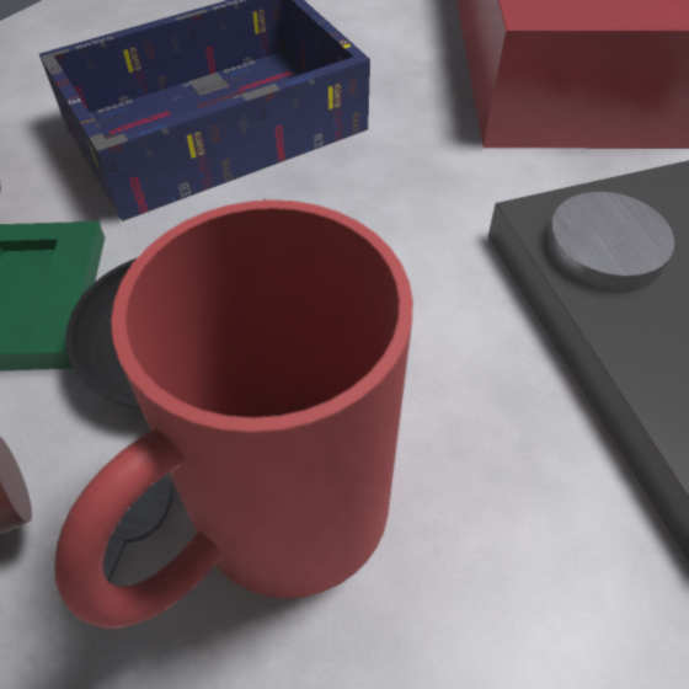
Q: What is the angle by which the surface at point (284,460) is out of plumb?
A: About 0°
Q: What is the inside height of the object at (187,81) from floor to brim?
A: About 3.4 cm
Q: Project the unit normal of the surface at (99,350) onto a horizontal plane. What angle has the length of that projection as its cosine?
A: About 43°
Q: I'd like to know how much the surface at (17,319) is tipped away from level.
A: About 0°
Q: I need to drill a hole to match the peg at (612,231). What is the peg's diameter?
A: About 4.7 cm
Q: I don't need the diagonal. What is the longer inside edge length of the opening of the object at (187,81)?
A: About 12.2 cm
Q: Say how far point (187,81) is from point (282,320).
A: About 22.7 cm
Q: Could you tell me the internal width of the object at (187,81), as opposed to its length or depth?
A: About 7.4 cm
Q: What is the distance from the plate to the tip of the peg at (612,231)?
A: About 1.0 cm
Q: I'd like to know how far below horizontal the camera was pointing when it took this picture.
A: About 53°
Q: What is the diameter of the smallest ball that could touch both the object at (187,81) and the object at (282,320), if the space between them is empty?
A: About 12.8 cm
